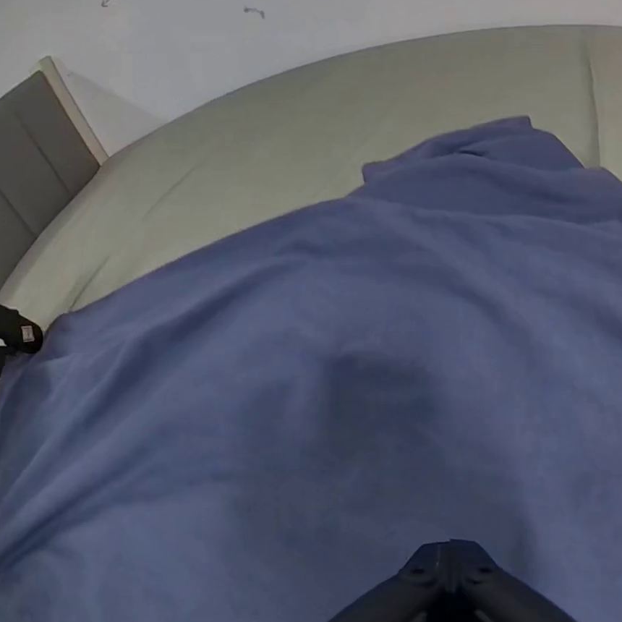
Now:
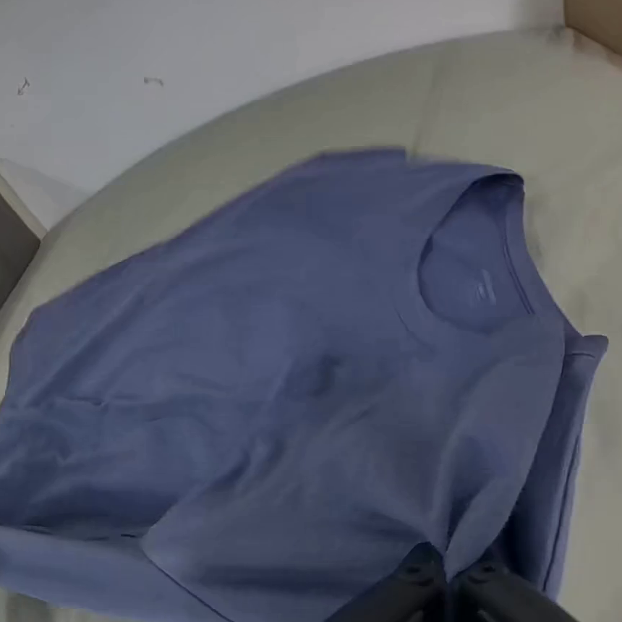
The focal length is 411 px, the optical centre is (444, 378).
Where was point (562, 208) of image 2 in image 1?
out of view
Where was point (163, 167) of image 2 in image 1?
[254, 102]
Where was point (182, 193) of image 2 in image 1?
[281, 125]
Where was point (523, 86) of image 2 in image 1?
out of view
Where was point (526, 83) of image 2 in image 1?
out of view
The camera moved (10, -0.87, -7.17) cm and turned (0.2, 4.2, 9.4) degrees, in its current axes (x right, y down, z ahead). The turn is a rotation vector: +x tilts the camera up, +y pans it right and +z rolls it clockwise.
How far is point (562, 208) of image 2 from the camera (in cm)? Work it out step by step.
Same point in image 1: out of view, so can't triangulate
Depth ≈ 30.1 cm
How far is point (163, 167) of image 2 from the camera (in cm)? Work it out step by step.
Same point in image 1: (254, 102)
Lens distortion: too large to triangulate
Depth ≈ 62.0 cm
